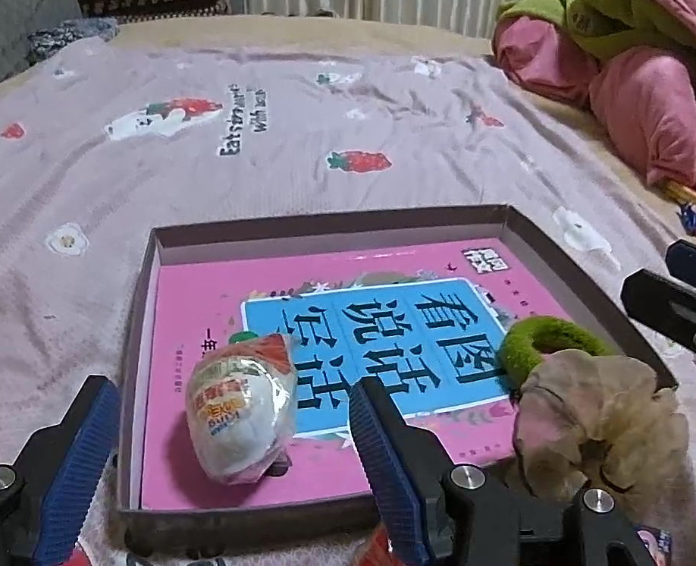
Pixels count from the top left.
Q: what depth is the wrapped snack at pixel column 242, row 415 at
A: around 17.5 centimeters
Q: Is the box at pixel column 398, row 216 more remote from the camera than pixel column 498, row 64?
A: no
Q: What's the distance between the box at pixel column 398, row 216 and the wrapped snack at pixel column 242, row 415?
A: around 23.6 centimeters
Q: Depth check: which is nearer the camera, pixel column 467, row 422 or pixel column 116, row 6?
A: pixel column 467, row 422
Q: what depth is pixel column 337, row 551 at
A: around 18.0 centimeters
